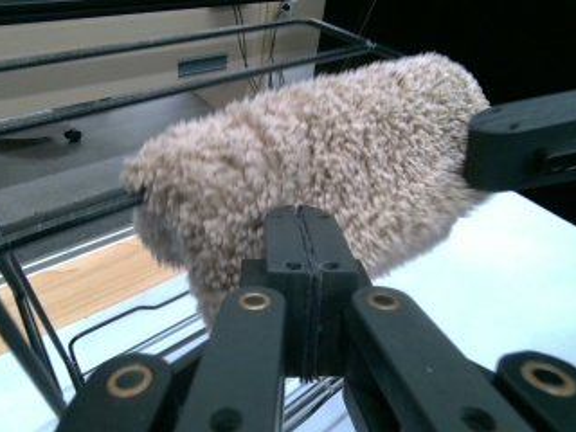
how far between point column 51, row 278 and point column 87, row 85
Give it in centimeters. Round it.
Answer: About 105cm.
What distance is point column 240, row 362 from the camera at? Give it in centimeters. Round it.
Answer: 5cm, roughly.
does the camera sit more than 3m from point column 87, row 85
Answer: No
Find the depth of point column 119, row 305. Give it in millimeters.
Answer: Close to 372mm.
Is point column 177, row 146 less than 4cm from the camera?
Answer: No
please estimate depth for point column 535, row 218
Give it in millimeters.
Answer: It's 581mm away.
